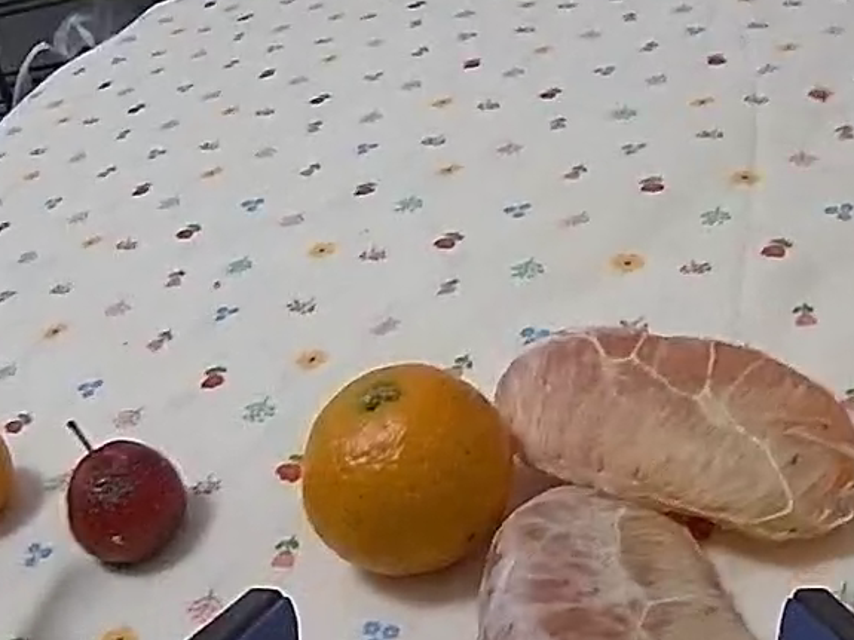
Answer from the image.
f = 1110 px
Determine which object is narrower in real life: the orange at (x=407, y=462) or the red fruit at (x=126, y=502).
red fruit
Direction check: does moving the red fruit at (x=126, y=502) to the orange at (x=407, y=462) mean going left or right in the image?
right
